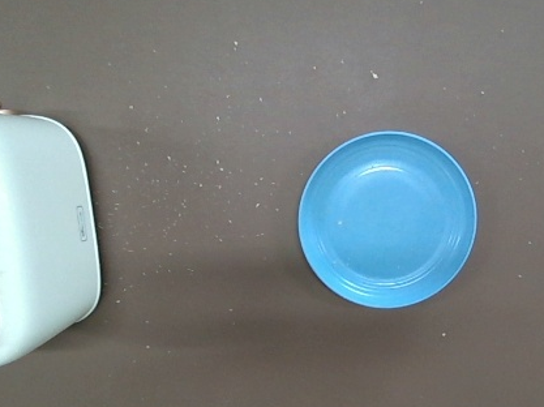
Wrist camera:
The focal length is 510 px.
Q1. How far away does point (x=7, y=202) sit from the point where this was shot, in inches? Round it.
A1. 17 inches

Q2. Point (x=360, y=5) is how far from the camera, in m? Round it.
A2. 0.55 meters

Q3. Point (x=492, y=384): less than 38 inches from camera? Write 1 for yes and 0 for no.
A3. 1

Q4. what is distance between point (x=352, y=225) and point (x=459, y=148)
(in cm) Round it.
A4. 15 centimeters

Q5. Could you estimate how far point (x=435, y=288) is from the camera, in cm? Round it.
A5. 55 centimeters

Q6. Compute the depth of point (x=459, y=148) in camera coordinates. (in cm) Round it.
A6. 56 centimeters

